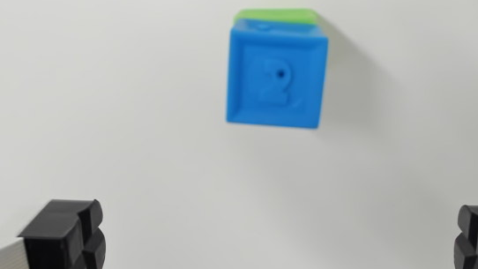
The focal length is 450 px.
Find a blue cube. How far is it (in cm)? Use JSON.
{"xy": [277, 56], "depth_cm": 24.5}
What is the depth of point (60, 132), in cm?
35.9
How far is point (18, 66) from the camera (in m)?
0.343
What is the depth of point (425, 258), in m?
0.402
